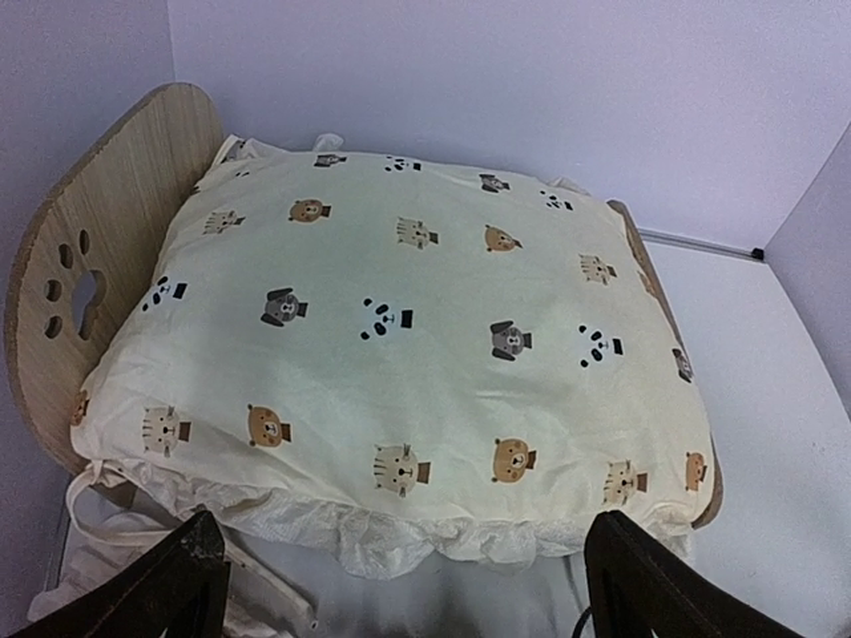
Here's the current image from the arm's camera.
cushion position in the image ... column 399, row 332
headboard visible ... yes
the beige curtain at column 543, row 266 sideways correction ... can't see any beige curtain
